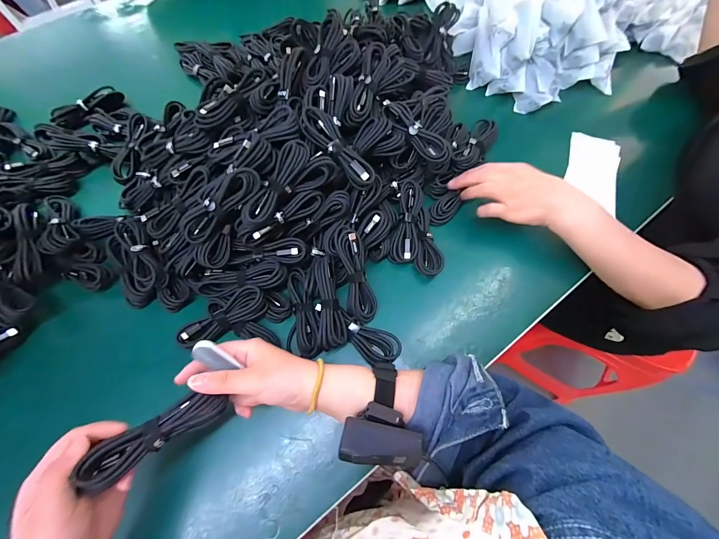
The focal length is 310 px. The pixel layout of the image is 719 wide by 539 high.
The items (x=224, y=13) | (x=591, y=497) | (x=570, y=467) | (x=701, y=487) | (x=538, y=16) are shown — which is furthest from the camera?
(x=701, y=487)

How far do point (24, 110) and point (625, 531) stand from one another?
3.514 ft

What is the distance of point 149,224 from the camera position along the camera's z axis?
0.390 metres

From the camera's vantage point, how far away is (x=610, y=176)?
48.1 cm

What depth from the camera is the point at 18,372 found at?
37.3cm

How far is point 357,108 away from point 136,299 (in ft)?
1.230

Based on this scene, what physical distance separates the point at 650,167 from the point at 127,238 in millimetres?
923

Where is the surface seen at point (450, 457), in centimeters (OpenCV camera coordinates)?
(8.1, 16.7, 27.2)

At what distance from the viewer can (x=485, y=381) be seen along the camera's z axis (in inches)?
10.83

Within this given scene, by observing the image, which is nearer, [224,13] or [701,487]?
[224,13]

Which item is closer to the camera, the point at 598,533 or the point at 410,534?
the point at 598,533

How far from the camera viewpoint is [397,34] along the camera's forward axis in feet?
1.705

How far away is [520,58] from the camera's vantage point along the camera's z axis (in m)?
0.517

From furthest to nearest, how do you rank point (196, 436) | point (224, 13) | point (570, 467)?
1. point (224, 13)
2. point (196, 436)
3. point (570, 467)

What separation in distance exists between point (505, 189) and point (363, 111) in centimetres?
20.9

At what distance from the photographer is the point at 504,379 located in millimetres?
312

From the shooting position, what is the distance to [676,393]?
1135mm

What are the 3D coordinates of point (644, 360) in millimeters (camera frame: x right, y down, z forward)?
(633, 203, 679)

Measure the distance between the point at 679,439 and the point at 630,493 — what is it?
4.797ft

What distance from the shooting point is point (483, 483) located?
25.4 centimetres

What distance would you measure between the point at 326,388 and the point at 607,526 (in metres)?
0.216

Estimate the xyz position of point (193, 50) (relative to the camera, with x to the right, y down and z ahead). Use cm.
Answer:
(-30.6, -40.3, 56.4)
